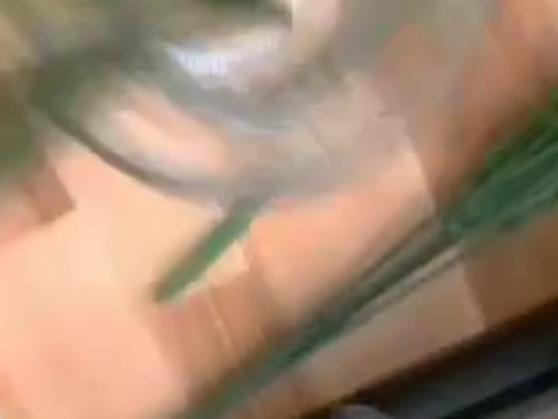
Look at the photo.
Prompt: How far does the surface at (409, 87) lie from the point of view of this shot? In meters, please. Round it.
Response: About 0.25 m.

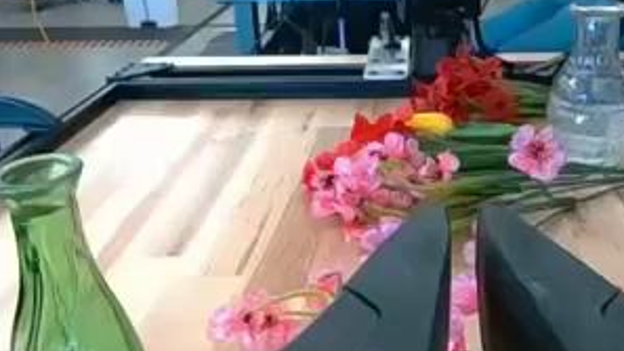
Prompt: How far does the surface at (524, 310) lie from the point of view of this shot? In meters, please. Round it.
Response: About 0.08 m.

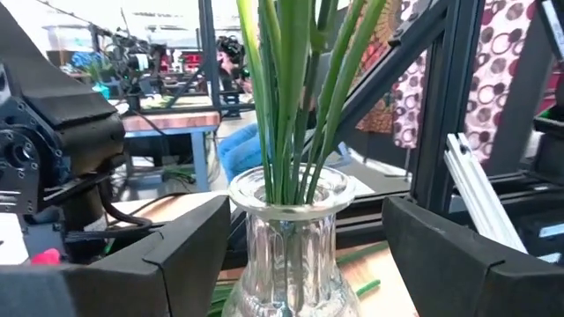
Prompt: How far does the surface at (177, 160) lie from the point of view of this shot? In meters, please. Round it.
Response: About 2.25 m.

